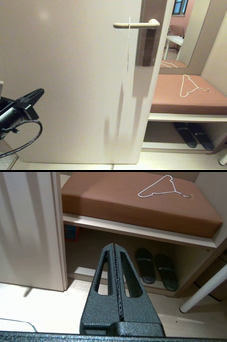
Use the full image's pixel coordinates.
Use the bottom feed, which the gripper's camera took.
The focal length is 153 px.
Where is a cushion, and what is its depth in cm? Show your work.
Pixel: (112, 198)
Endpoints: (64, 185), (217, 212)
Apparent size = √((217 - 64)² + (212 - 185)²) = 155 px
Actual size ≈ 66.2 cm
Depth = focal length × actual size / apparent size = 153 × 66.2 / 155 = 65.3 cm
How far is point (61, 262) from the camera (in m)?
0.699
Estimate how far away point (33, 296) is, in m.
0.839
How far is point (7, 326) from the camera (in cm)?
50.5
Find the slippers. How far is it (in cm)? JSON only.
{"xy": [167, 272], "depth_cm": 91.5}
